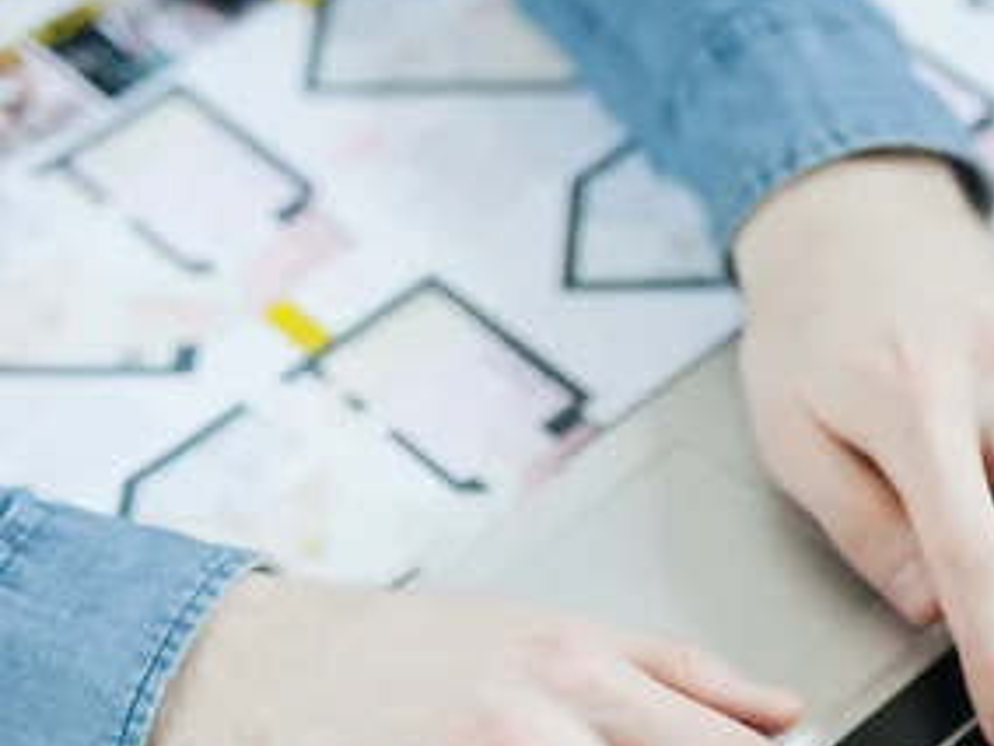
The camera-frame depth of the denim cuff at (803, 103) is 31 in.
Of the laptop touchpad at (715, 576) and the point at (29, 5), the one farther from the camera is the point at (29, 5).
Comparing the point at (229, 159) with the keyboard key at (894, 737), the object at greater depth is the point at (229, 159).
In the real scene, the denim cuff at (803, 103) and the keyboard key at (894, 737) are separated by 7 in, point to point.
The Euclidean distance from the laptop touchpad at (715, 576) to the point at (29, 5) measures 11 in.
